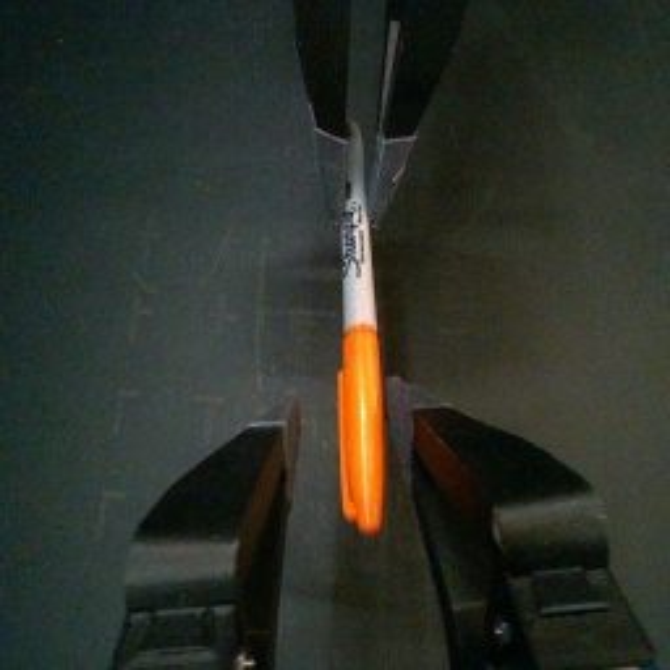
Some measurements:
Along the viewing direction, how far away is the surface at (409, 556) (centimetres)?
About 20.5cm
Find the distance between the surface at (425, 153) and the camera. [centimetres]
About 27.2cm
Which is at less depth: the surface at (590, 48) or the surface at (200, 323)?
The surface at (200, 323)
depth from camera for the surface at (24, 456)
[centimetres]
About 21.1cm
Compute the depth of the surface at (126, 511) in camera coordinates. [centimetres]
About 20.3cm
